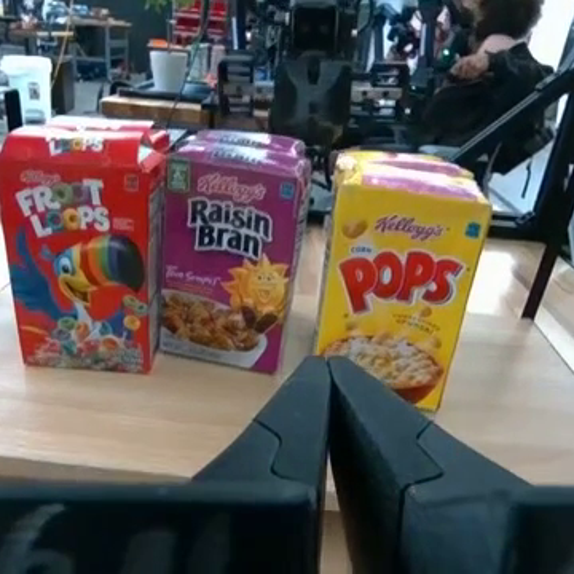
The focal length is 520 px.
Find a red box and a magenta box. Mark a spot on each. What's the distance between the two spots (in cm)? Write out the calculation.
Red box: at (77, 176), depth ≈ 25.2 cm
Magenta box: at (236, 198), depth ≈ 27.1 cm
Offset across the image ≈ 7.7 cm
Depth offset = 27.1 - 25.2 = 1.9 cm
Straight-line distance = √(offset across the image² + depth offset²) = √(7.7² + 1.9²) = 7.9 cm
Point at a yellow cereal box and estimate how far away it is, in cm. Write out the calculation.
Location: (410, 222)
Edge pixels: (327, 258), (468, 295)
Apparent span = √((468 - 327)² + (295 - 258)²) = 146 px
Actual span ≈ 7.7 cm
Distance = focal length · actual span / apparent span = 520 · 7.7 / 146 = 27.4 cm
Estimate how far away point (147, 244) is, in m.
0.267
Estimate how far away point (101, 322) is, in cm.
28.4
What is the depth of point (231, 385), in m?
0.299
